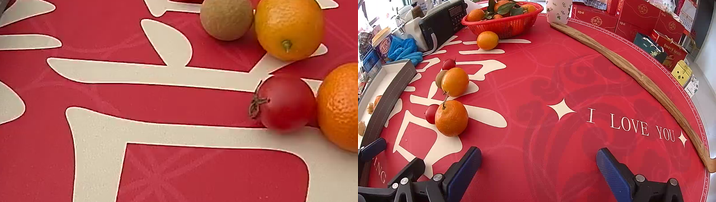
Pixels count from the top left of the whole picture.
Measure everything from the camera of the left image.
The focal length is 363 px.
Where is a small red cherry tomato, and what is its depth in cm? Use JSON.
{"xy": [286, 103], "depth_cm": 12.5}
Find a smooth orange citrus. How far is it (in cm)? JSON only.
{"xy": [290, 22], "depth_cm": 14.0}
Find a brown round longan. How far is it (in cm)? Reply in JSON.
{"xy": [227, 13], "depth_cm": 15.3}
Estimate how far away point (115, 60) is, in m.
0.161
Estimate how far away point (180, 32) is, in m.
0.173
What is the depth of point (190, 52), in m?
0.165
